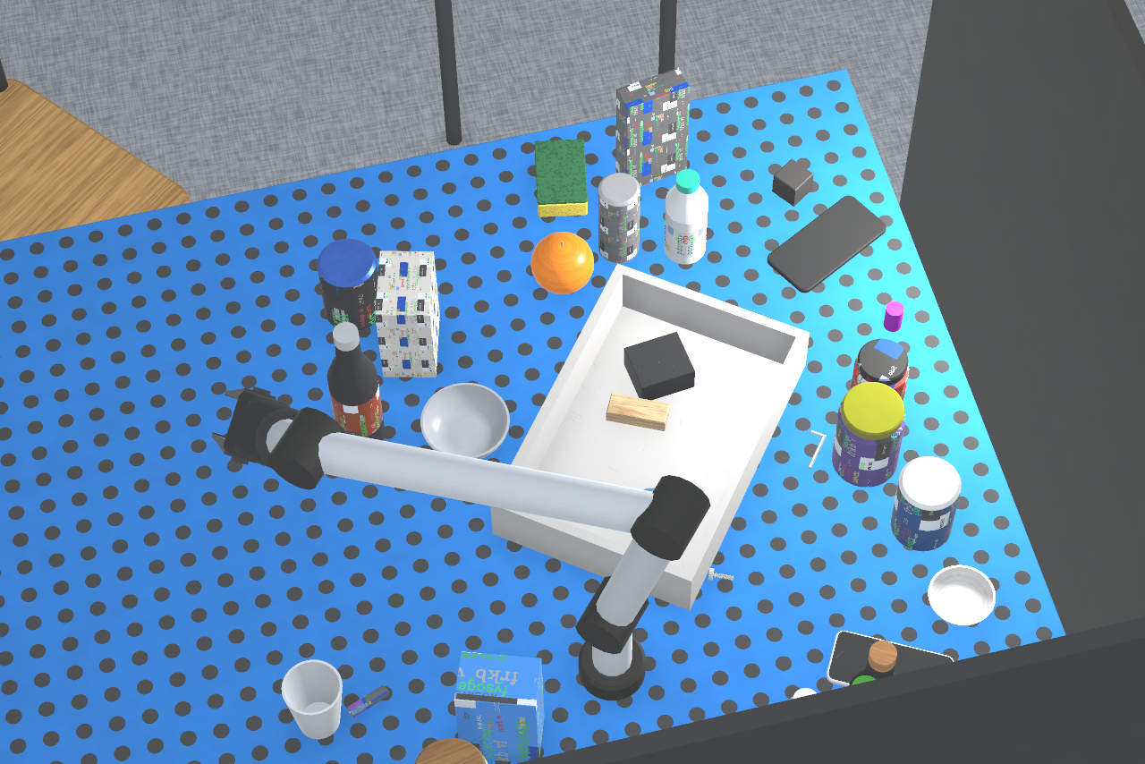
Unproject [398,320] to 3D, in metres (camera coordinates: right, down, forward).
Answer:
(-0.213, -0.075, 3.182)

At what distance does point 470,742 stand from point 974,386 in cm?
106.7

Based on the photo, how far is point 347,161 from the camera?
15.153 feet

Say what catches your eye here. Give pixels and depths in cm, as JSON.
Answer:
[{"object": "cube", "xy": [793, 182], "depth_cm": 340.1}, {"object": "box", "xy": [659, 367], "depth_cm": 324.8}]

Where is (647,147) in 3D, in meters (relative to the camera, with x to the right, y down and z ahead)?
(0.097, -0.305, 3.379)

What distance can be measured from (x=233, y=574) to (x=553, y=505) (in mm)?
601

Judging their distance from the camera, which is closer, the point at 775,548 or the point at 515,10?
the point at 775,548

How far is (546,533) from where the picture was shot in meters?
3.110

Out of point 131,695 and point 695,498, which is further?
point 131,695

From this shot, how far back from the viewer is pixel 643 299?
3.308 metres

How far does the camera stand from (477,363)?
330.2cm

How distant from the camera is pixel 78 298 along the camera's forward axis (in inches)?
132.36

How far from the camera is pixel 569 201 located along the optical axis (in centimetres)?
339.4

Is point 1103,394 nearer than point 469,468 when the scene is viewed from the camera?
No

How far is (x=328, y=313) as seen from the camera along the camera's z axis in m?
3.313

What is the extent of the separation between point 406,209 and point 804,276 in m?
0.531

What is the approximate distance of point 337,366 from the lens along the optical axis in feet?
10.159

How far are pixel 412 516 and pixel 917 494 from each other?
0.614m
